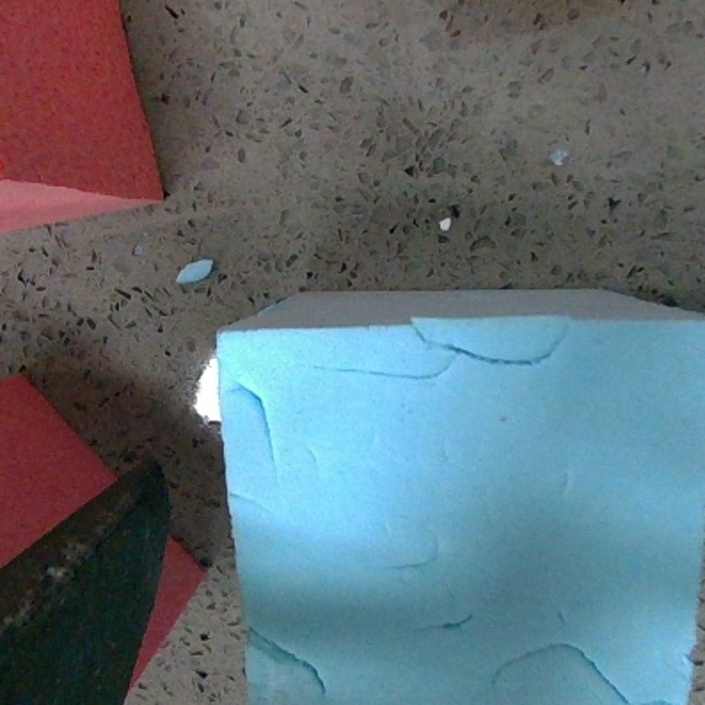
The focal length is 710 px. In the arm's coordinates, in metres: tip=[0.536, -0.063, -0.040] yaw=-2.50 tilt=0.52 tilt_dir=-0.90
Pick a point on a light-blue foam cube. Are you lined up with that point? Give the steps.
Light-blue foam cube: at (467, 469)
Where the gripper would land: (461, 488)
Error right in the image ~ 0.000 m
Error up in the image ~ 0.005 m
Image right, in the arm's axes = (cos(yaw), sin(yaw)) = (cos(-2.50), sin(-2.50)) = (-0.801, -0.598)
Image up, in the arm's axes = (-sin(yaw), cos(yaw)) = (0.598, -0.801)
Move = error right * image right + error up * image up = 0.000 * (-0.801, -0.598) + 0.005 * (0.598, -0.801) = (0.003, -0.004) m
Target = tip + move = (0.536, -0.063) + (0.003, -0.004) = (0.539, -0.067) m
Length of the move = sqrt(0.003**2 + (-0.004)**2) = 0.005 m
Lined up (within 0.02 m)? 0.005 < 0.02, so yes
